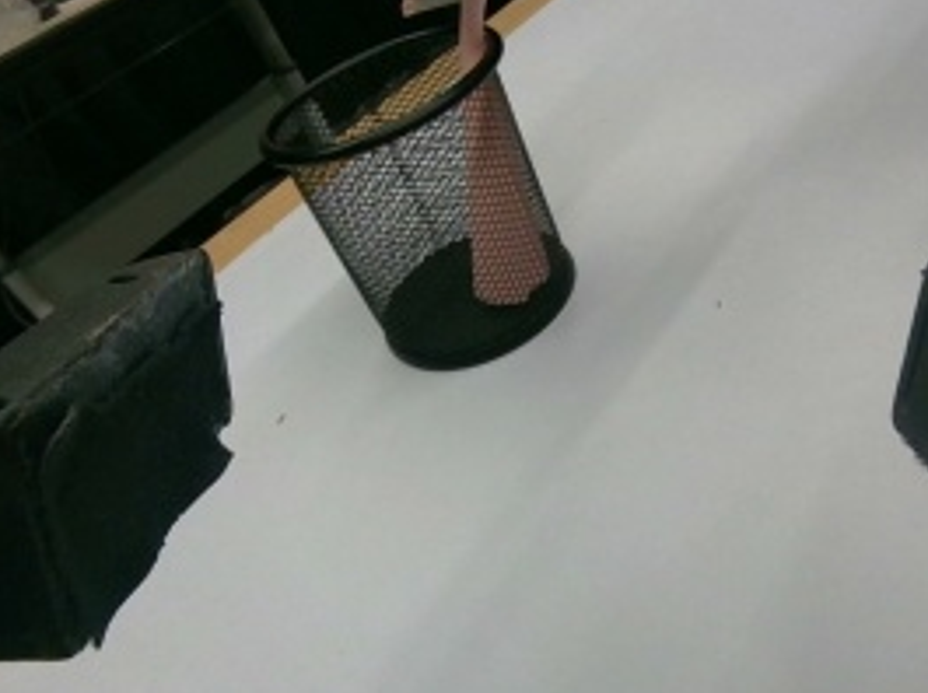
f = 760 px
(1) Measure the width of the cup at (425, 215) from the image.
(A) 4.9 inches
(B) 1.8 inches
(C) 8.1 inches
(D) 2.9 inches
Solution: D
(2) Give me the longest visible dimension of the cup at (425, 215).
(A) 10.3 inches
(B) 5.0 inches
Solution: B
